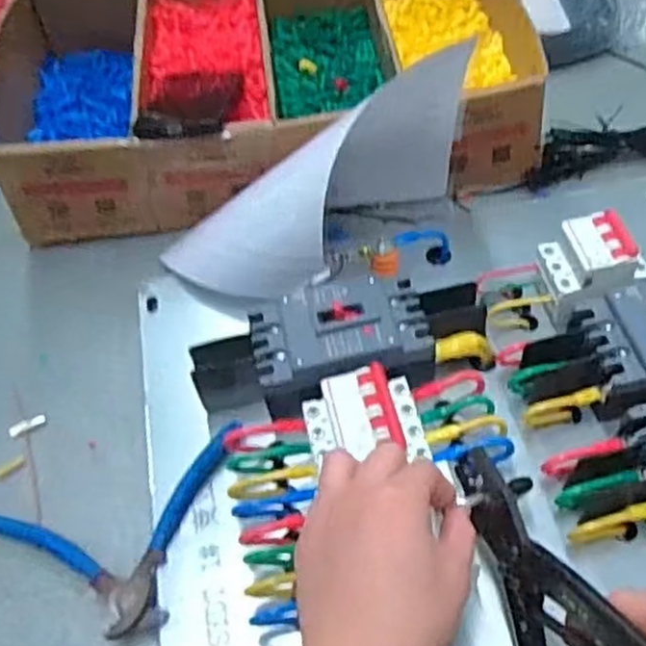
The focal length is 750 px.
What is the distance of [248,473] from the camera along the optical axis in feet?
1.774

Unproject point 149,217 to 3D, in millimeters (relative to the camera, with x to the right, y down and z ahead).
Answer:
(-165, -102, 730)

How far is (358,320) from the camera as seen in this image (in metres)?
0.547

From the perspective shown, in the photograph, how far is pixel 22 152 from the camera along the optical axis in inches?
26.05

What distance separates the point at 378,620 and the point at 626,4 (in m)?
0.849

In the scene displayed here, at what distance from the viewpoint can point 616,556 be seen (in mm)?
495

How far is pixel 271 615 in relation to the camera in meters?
0.464

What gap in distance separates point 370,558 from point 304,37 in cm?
67.0

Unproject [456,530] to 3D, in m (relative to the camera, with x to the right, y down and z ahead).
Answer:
(0.078, 0.120, 0.428)

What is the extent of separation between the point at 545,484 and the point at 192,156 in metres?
0.424

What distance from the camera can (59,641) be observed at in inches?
19.78

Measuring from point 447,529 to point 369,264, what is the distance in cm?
27.5

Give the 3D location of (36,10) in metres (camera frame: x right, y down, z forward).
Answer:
(-0.318, -0.349, 0.853)

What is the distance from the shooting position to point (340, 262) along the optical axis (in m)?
0.638

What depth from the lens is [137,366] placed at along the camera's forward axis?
640mm

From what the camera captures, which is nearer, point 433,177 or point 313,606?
point 313,606

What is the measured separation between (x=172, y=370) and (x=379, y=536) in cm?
28.7

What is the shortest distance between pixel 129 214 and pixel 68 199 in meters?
0.055

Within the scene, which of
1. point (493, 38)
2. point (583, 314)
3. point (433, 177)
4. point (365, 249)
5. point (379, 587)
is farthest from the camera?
point (493, 38)

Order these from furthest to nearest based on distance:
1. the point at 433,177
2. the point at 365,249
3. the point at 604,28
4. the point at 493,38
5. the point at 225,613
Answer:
the point at 604,28 → the point at 493,38 → the point at 433,177 → the point at 365,249 → the point at 225,613

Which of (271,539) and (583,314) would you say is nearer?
(271,539)

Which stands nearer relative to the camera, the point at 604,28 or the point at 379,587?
the point at 379,587

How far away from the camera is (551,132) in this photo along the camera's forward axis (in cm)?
75.2
